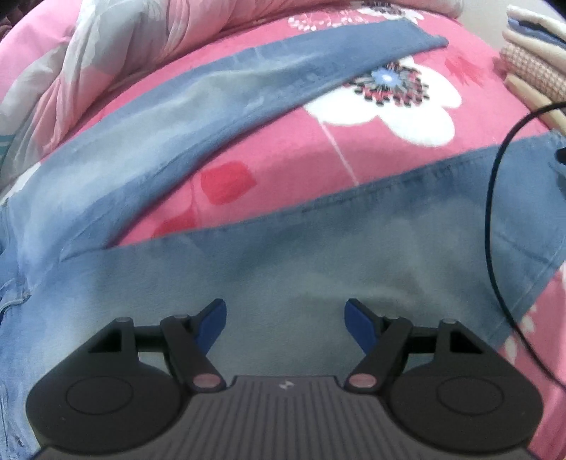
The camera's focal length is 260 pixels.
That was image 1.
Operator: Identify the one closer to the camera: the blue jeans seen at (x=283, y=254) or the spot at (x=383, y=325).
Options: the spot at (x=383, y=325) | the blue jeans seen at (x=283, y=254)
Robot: the spot at (x=383, y=325)
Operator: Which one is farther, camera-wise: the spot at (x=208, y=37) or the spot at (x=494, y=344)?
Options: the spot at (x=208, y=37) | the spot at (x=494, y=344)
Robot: the spot at (x=208, y=37)
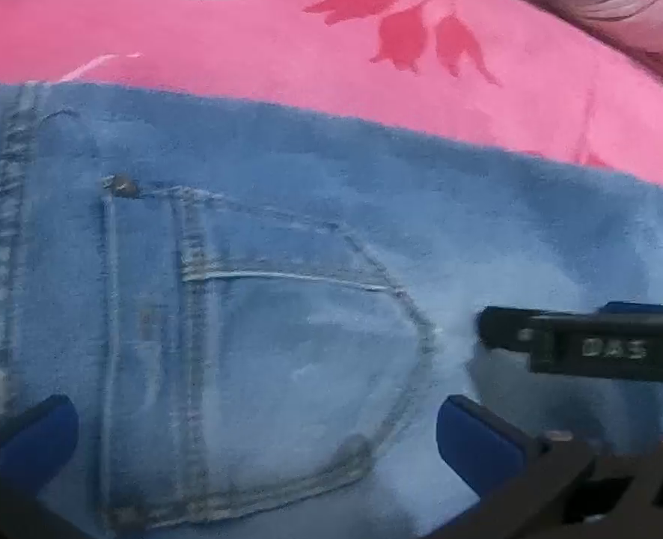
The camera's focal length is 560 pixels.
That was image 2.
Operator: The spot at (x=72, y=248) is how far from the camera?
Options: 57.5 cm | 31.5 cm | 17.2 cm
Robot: 17.2 cm
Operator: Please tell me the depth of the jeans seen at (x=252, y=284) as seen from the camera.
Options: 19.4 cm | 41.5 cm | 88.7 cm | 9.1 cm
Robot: 19.4 cm
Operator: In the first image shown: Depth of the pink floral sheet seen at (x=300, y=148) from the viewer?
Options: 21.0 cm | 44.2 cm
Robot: 21.0 cm
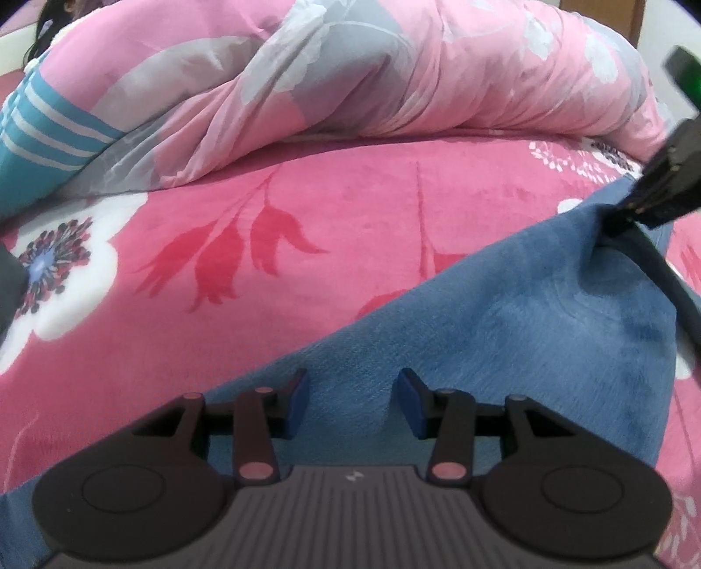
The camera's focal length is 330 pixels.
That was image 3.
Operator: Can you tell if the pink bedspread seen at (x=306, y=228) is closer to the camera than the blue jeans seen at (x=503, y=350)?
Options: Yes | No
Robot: No
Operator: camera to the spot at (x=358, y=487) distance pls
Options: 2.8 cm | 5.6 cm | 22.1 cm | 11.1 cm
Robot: 5.6 cm
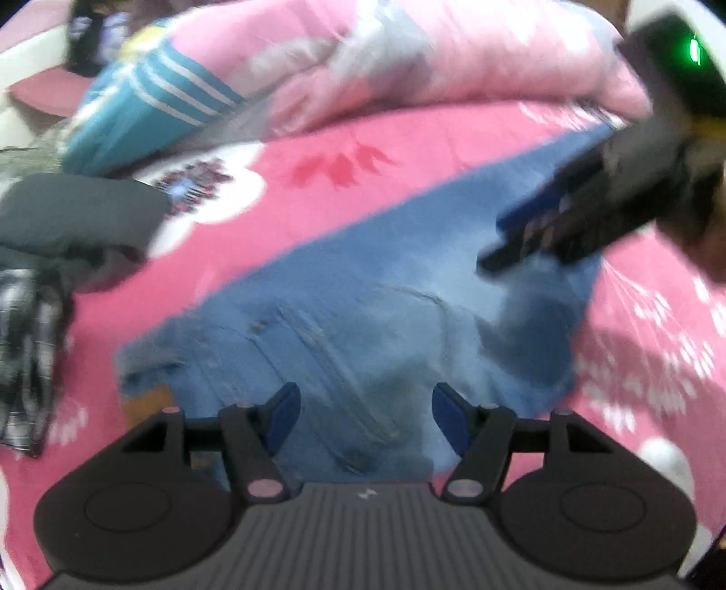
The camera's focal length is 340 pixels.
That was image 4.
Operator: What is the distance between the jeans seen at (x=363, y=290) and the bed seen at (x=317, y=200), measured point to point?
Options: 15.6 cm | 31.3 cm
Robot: 15.6 cm
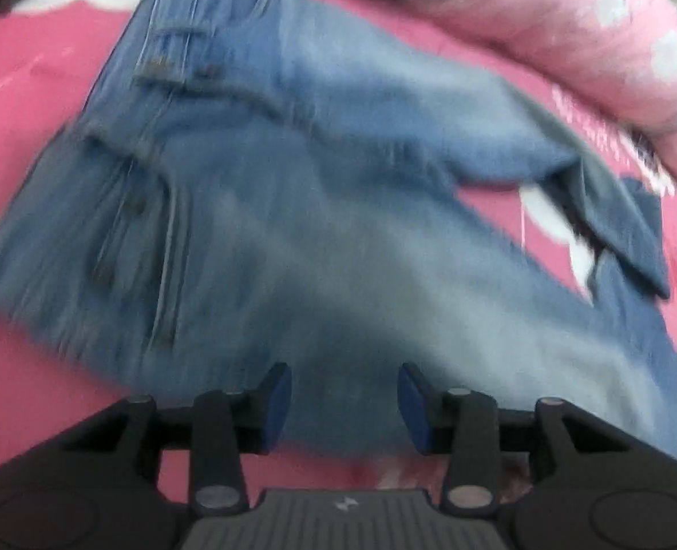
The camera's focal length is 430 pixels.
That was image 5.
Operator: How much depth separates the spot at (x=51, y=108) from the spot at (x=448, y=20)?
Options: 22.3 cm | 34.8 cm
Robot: 22.3 cm
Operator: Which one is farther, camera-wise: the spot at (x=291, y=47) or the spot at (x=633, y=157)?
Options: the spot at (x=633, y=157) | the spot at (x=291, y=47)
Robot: the spot at (x=633, y=157)
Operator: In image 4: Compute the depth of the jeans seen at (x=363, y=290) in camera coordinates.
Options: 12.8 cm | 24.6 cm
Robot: 24.6 cm
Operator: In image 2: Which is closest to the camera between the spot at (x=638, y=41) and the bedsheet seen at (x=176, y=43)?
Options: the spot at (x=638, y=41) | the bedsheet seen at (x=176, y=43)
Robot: the bedsheet seen at (x=176, y=43)
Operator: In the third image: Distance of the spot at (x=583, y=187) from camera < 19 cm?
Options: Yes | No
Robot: No
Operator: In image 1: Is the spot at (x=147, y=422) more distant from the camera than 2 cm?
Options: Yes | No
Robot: Yes
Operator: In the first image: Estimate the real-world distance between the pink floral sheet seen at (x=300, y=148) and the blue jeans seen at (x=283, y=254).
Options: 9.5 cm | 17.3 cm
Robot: 9.5 cm
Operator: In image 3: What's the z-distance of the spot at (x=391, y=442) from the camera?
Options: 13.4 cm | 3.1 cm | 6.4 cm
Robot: 13.4 cm
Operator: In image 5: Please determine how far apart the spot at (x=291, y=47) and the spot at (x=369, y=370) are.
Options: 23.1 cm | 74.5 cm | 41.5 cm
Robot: 23.1 cm
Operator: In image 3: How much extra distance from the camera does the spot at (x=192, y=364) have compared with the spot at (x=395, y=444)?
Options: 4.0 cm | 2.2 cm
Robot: 4.0 cm
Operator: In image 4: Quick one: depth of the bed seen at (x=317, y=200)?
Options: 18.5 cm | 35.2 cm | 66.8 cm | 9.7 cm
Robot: 35.2 cm
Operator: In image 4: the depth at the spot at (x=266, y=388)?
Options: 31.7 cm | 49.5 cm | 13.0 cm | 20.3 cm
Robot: 20.3 cm
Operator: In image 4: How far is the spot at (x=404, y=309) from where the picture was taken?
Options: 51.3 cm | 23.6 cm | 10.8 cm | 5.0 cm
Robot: 23.6 cm
